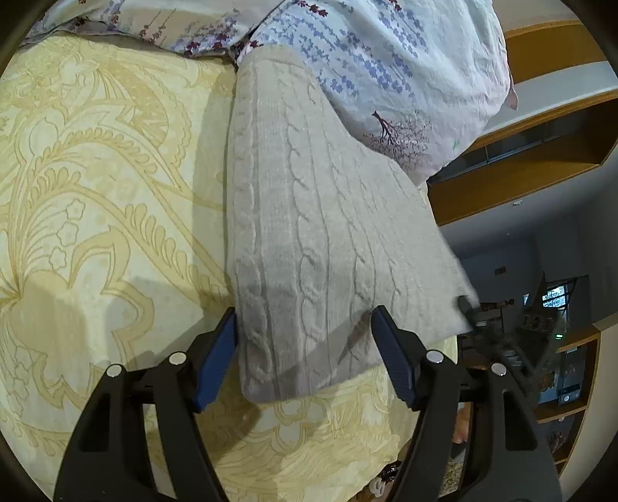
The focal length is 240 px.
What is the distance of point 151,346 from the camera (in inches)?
3.52

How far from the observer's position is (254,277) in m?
0.103

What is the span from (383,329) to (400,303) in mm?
46

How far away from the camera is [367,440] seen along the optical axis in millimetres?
173

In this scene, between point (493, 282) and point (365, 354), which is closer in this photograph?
point (365, 354)

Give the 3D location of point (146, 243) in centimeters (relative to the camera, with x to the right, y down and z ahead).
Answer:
(-8.2, -0.5, 10.1)

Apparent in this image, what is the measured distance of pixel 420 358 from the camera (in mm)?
75

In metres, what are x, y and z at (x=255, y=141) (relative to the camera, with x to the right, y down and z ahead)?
(-0.029, -0.060, 0.117)

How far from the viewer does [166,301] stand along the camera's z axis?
10.1 cm

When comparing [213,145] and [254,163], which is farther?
[213,145]

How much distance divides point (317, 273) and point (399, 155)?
27.4cm

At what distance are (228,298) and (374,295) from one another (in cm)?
8.2

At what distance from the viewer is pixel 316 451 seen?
132 mm

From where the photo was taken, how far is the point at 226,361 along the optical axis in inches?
3.50

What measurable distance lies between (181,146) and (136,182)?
0.040m

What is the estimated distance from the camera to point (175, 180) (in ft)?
0.391

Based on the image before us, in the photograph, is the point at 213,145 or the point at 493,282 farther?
the point at 493,282
